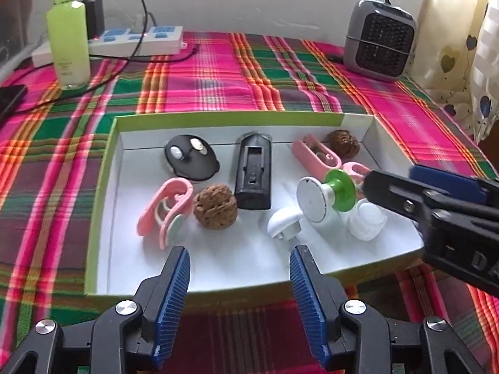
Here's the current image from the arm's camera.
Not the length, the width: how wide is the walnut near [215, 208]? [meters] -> Maybe 0.027 m.
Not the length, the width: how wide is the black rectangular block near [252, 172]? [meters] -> Maybe 0.025 m.
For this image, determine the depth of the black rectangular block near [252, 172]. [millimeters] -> 199 mm from the camera.
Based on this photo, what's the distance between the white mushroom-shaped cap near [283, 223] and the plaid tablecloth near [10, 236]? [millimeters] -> I get 200 mm.
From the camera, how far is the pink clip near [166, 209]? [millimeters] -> Approximately 177 mm.
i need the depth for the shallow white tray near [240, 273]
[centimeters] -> Looks like 16.6 cm.
